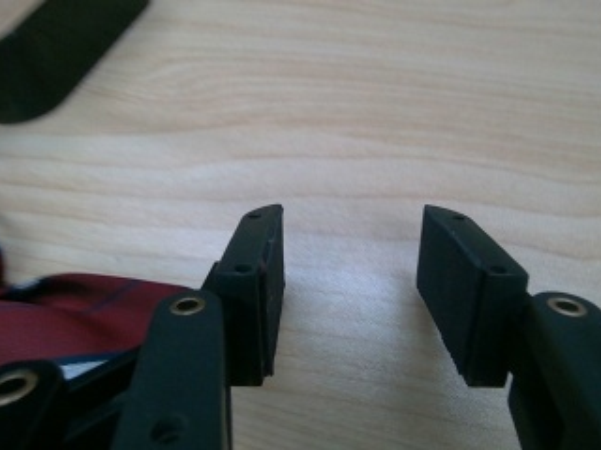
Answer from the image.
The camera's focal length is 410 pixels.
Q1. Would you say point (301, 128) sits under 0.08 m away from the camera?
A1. No

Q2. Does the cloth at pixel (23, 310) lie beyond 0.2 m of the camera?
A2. No

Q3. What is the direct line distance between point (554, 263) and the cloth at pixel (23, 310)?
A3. ~0.14 m

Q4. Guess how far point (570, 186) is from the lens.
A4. ~0.13 m

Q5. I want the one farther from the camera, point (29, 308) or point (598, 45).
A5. Point (598, 45)

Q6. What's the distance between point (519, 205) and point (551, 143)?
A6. ~0.03 m

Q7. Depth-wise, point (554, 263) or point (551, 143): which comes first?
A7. Point (554, 263)

